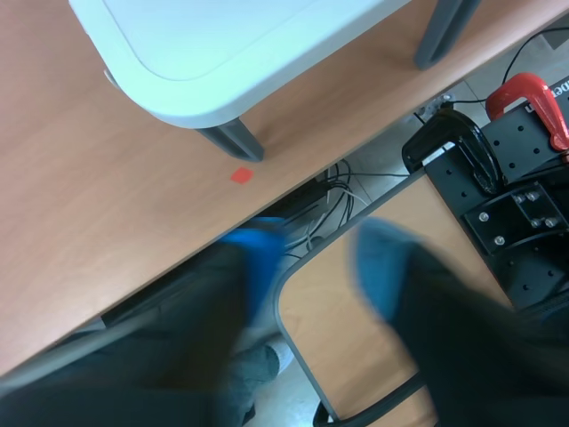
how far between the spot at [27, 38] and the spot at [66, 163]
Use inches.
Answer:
It's about 7.5 inches.
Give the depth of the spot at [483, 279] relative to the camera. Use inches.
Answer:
It's about 15.9 inches away.
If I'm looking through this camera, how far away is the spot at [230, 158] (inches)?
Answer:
17.8 inches.
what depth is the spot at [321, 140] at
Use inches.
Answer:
The depth is 17.3 inches.
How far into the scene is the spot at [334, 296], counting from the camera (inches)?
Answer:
Close to 16.9 inches.
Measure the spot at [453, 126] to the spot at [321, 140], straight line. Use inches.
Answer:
About 6.0 inches, straight-line.
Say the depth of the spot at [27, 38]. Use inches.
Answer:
Depth: 19.4 inches.
